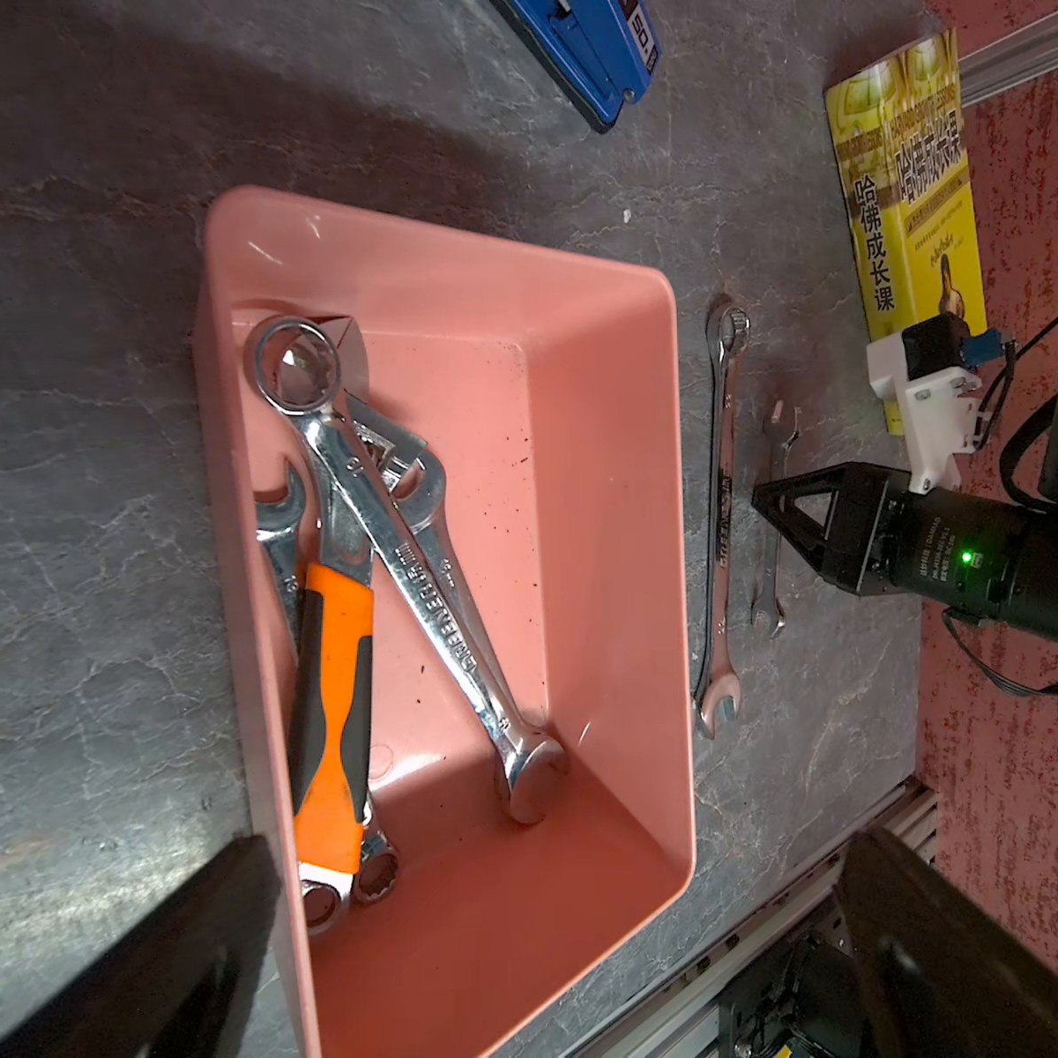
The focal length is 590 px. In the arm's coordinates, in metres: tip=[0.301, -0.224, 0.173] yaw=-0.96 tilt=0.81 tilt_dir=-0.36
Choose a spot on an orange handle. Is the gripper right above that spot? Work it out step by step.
Orange handle: pixel (333, 696)
Spot straight below the gripper: (276, 657)
Gap right in the image: about 0.014 m
Gap up in the image: about -0.012 m
Image right, in the arm's axes = (cos(yaw), sin(yaw)) = (cos(-0.96), sin(-0.96)) = (0.574, -0.819)
Image up, in the arm's axes = (-sin(yaw), cos(yaw)) = (0.819, 0.574)
Move = gap right * image right + gap up * image up = 0.014 * (0.574, -0.819) + (-0.012) * (0.819, 0.574) = (-0.002, -0.018) m
New position = tip + move = (0.301, -0.224) + (-0.002, -0.018) = (0.299, -0.242) m
Length of the move = sqrt((-0.002)^2 + (-0.018)^2) = 0.018 m
Lined up (within 0.02 m)? 0.018 < 0.02, so yes
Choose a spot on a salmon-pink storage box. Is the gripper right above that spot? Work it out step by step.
Salmon-pink storage box: pixel (545, 459)
Spot straight below the gripper: (276, 657)
Gap right in the image: about 0.120 m
Gap up in the image: about 0.070 m
Image right, in the arm's axes = (cos(yaw), sin(yaw)) = (cos(-0.96), sin(-0.96)) = (0.574, -0.819)
Image up, in the arm's axes = (-sin(yaw), cos(yaw)) = (0.819, 0.574)
Move = gap right * image right + gap up * image up = 0.120 * (0.574, -0.819) + 0.070 * (0.819, 0.574) = (0.126, -0.058) m
New position = tip + move = (0.301, -0.224) + (0.126, -0.058) = (0.427, -0.282) m
Length of the move = sqrt(0.126^2 + (-0.058)^2) = 0.139 m
Lined up (within 0.02 m)? 0.139 >= 0.02, so no
